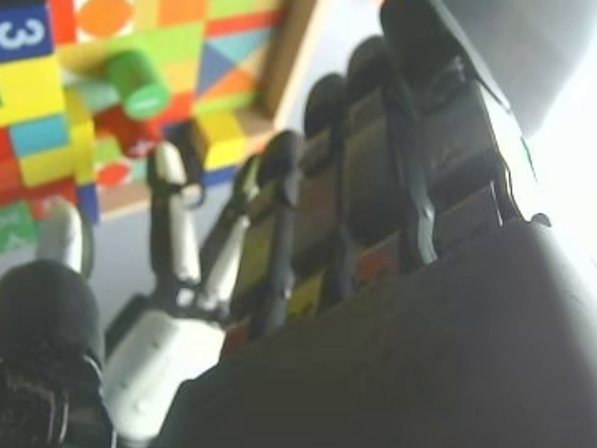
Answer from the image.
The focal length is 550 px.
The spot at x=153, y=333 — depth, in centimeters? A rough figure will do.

The depth is 28 cm.

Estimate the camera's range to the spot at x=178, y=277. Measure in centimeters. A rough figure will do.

29 cm.

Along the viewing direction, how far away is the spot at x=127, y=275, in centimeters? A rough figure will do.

The spot at x=127, y=275 sits about 56 cm away.

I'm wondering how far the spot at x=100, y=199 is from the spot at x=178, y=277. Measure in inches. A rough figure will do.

My estimate is 6 in.

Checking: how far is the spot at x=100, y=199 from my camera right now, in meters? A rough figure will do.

The spot at x=100, y=199 sits about 0.39 m away.

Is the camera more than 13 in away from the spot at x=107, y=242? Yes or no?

Yes

